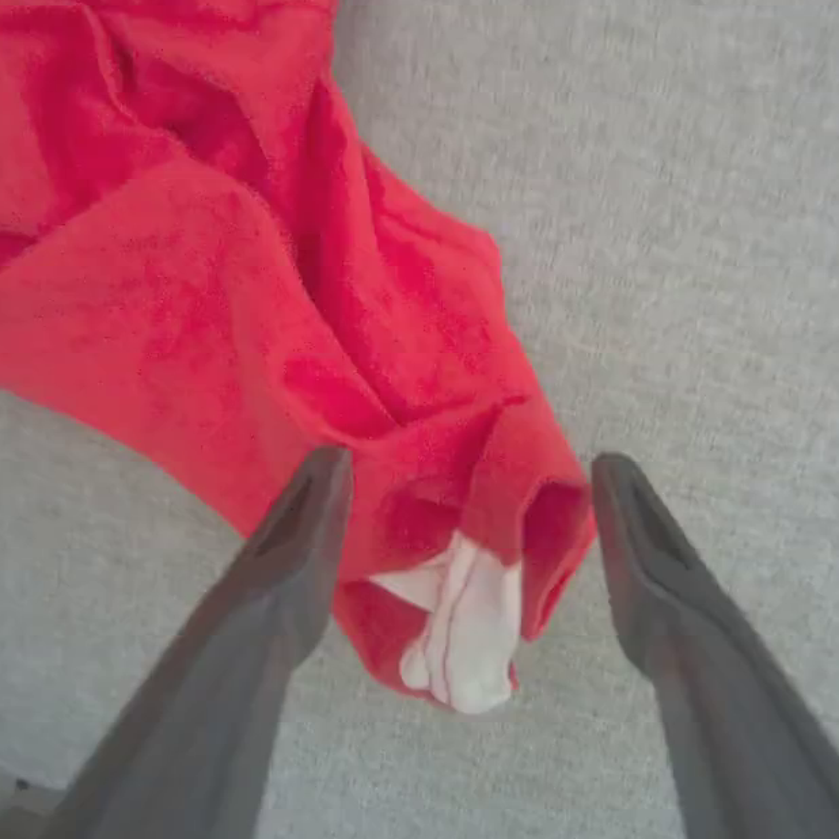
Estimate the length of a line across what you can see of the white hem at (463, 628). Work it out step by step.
True size ≈ 3.6 cm
Edges: (442, 553), (486, 711)
Size in pixels = √((486 − 442)² + (711 − 553)²) = 164 px
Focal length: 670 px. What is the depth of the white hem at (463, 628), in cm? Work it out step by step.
Depth = focal length × true size ÷ size in pixels = 670 × 3.6 ÷ 164 = 14.7 cm
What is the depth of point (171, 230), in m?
0.134
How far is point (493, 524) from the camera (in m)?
0.129
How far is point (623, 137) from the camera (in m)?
0.155
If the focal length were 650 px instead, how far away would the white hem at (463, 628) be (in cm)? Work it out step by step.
Depth = focal length × true size ÷ size in pixels = 650 × 3.6 ÷ 164 = 14.3 cm
